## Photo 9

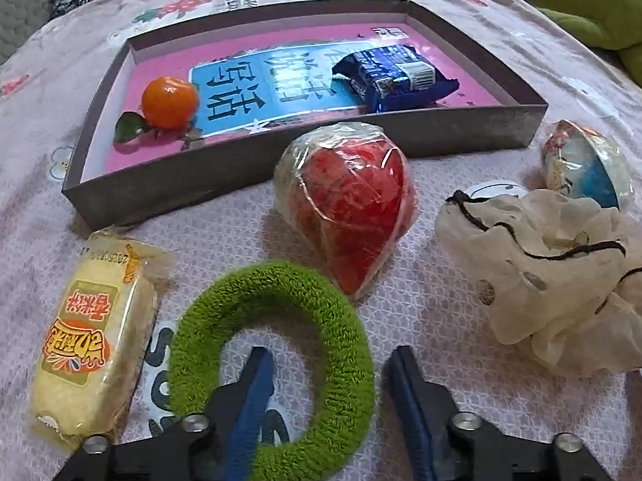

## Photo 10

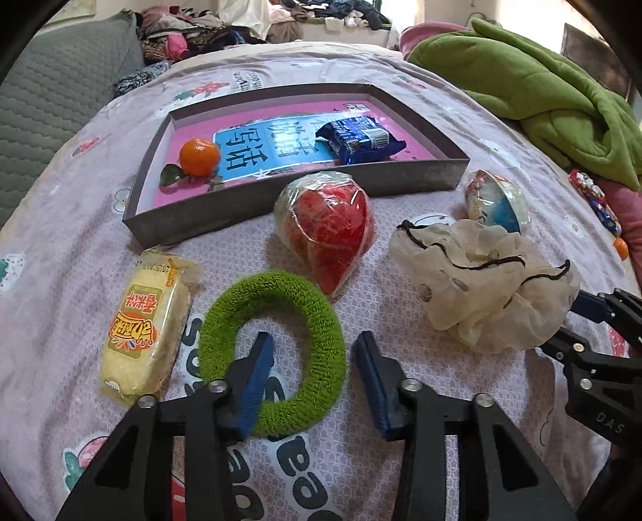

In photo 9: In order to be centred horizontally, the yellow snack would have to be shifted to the right.
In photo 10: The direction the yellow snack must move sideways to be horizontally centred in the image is right.
